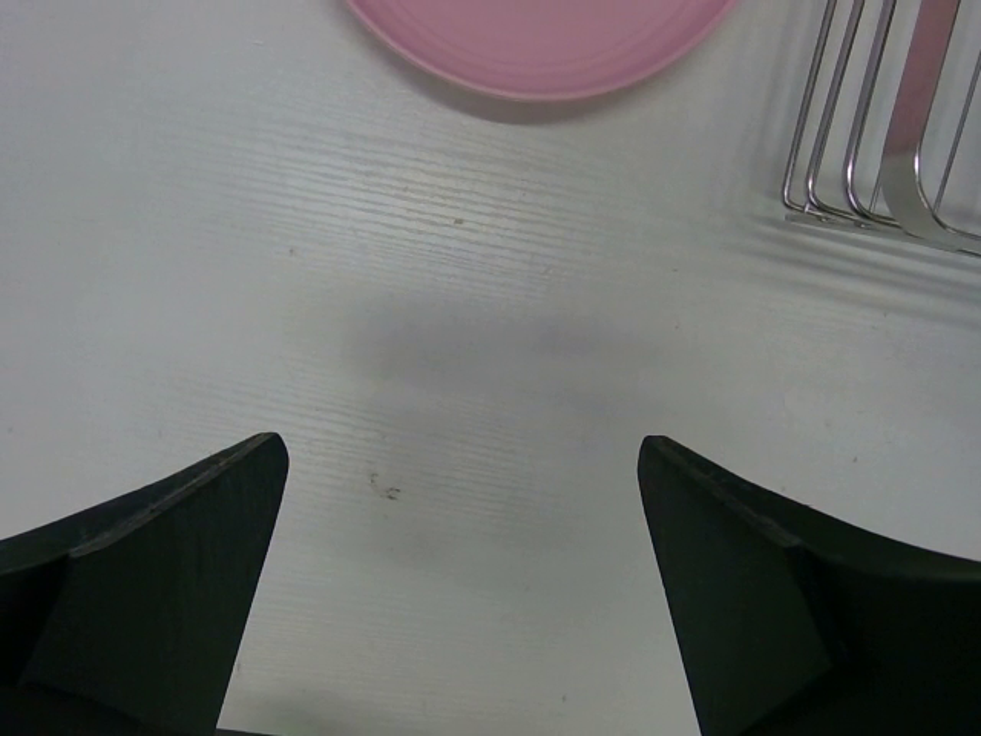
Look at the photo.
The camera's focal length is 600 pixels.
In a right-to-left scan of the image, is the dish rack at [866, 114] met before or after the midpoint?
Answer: Before
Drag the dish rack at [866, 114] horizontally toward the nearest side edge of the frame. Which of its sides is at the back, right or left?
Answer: Left
